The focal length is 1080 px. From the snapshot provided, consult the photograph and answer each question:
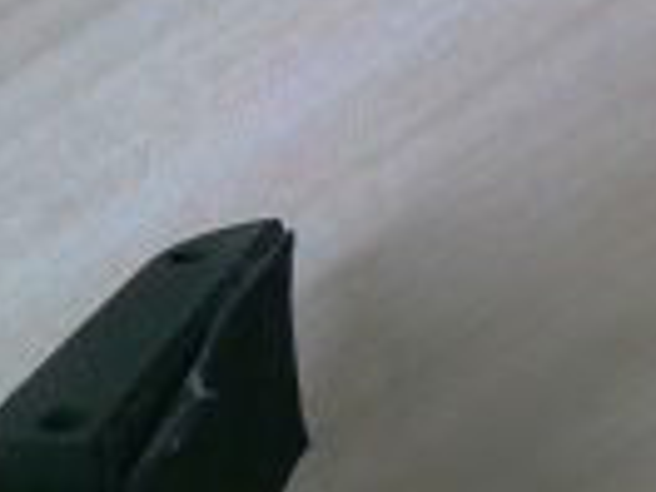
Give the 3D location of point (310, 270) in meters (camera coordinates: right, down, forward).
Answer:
(-0.001, 0.003, 0.130)

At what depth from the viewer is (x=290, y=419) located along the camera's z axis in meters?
0.10

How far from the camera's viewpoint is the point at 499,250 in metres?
0.13

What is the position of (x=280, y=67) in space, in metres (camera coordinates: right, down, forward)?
(-0.005, -0.021, 0.129)

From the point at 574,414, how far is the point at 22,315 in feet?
0.21

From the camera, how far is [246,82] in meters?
0.13

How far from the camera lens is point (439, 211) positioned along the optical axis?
12.8cm

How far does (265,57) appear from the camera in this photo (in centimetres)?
13.0

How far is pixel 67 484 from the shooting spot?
6.9 cm

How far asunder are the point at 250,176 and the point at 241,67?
0.01 meters

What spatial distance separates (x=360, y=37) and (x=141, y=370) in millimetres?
64

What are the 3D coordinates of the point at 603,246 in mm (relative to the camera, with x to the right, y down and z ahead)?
(33, 0, 127)

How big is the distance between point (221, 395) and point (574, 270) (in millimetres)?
57

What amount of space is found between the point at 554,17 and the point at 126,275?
0.06 metres

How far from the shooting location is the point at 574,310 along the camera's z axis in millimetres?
127

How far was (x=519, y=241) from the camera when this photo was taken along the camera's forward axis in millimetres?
127

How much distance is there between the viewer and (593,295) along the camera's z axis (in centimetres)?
12.7
